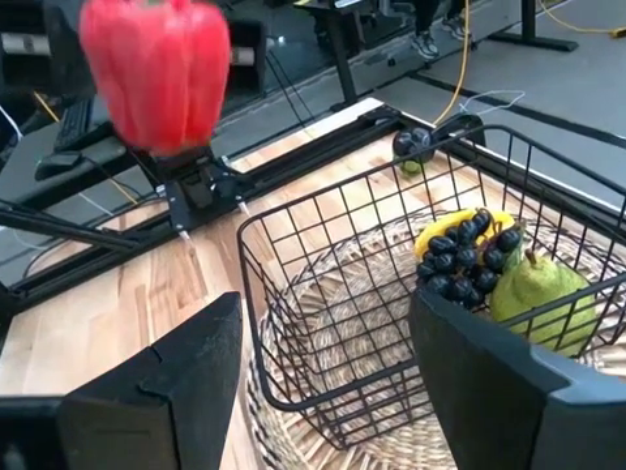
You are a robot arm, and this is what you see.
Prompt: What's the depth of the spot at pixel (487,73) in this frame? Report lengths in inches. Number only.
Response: 111.3

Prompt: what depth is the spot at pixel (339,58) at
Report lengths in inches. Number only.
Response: 103.2

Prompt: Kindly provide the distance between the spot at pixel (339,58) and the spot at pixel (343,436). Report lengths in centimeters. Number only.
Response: 260.6

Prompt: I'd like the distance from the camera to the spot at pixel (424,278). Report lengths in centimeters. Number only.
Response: 39.3

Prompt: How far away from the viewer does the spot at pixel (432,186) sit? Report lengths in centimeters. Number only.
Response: 60.0

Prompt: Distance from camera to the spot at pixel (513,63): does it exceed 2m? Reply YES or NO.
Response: YES

